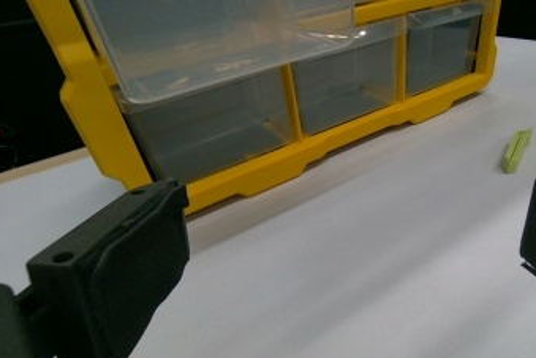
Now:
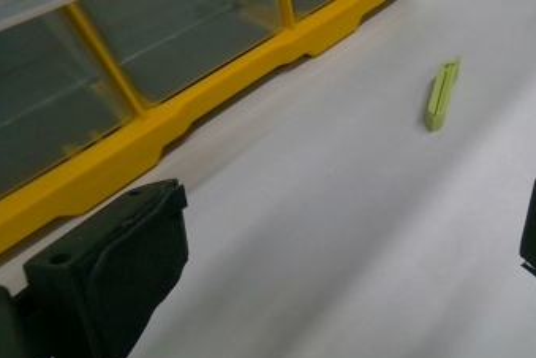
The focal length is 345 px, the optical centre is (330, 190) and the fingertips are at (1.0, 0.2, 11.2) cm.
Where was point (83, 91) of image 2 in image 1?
[258, 126]
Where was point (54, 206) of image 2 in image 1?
[234, 187]
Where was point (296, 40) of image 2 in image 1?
[404, 109]
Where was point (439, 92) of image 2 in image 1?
[514, 147]
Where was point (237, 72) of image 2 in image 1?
[363, 123]
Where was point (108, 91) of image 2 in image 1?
[284, 121]
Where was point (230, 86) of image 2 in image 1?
[356, 132]
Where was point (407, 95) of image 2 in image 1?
[487, 151]
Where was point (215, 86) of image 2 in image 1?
[348, 130]
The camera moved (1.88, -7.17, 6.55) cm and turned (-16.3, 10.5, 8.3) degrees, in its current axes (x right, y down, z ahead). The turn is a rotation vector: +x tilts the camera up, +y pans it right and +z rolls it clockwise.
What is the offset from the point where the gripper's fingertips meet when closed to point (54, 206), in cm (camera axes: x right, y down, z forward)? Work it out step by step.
Match in image 1: (234, 187)
Lens distortion: small
Corrected for the turn = (234, 187) rotated by (16.3, -10.5, -8.3) degrees = (149, 103)
Disparity in y = 103 - 206 = -103 px
Pixels from centre = 103 - 190 = -87 px
Depth = (focal length · move down - pixels from centre · move ahead) / disparity = (345 · (-7.17) - (-87) · 6.55) / (-103) = (-2473.65 - (-569.85)) / (-103) = -1903.8 / (-103) = 18.5 cm
Right of the camera ≈ -15.0 cm
Down from the camera ≈ 0.9 cm
Offset = (right, down, depth) - fingertips = (-15.0, 0.9, 18.5) - (1.0, 0.2, 11.2) = (-16.0, 0.7, 7.3) cm
Is that point where the fingertips would close? no
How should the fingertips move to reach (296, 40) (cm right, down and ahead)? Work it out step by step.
Match in image 1: (404, 109)
Lens distortion: small
Corrected for the turn = (404, 109) rotated by (16.3, -10.5, -8.3) degrees = (323, -9)
Disparity in y = -9 - 40 = -49 px
Pixels from centre = -9 - 190 = -199 px
Depth = (focal length · move down - pixels from centre · move ahead) / disparity = (345 · (-7.17) - (-199) · 6.55) / (-49) = (-2473.65 - (-1303.45)) / (-49) = -1170.2 / (-49) = 23.9 cm
Right of the camera = (x - centre x) · depth / focal length = (296 - 330) · 23.9 / 345 = -2.4 cm
Down from the camera = (y - centre y) · depth / focal length = (40 - 190) · 23.9 / 345 = -10.4 cm
Offset = (right, down, depth) - fingertips = (-2.4, -10.4, 23.9) - (1.0, 0.2, 11.2) = (-3.4, -10.6, 12.7) cm
Is that point where the fingertips would close? no
